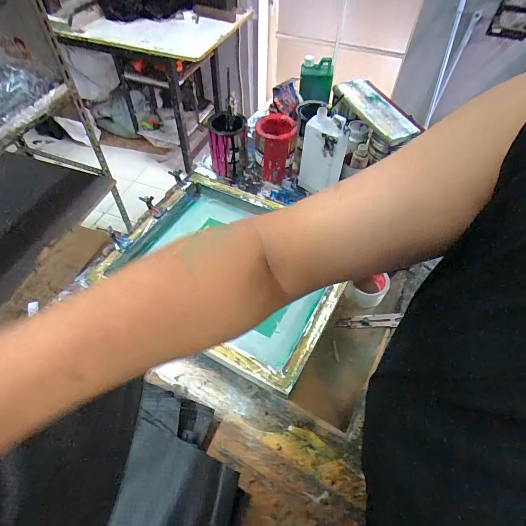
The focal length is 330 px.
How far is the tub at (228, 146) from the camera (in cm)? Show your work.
Edges: (227, 111), (229, 180)
Physical size ~ 19.4 cm
Apparent size = sqrt((229 - 227)**2 + (180 - 111)**2) = 69 px
Distance from the camera = focal length * physical size / apparent size = 330 * 19.4 / 69 = 92.8 cm
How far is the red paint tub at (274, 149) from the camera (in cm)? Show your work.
Edges: (280, 113), (263, 181)
Physical size ~ 19.4 cm
Apparent size = sqrt((280 - 263)**2 + (181 - 113)**2) = 70 px
Distance from the camera = focal length * physical size / apparent size = 330 * 19.4 / 70 = 91.5 cm
